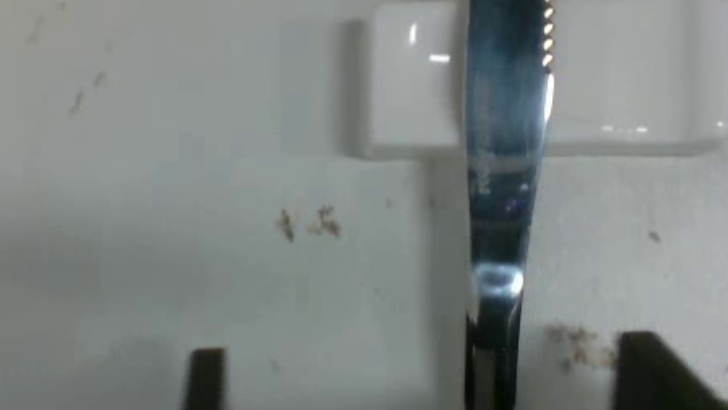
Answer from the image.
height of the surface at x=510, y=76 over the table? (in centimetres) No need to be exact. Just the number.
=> 2
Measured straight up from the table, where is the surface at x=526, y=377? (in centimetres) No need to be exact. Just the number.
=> 0
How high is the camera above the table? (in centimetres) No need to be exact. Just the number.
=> 22
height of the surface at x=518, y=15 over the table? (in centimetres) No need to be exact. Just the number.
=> 2
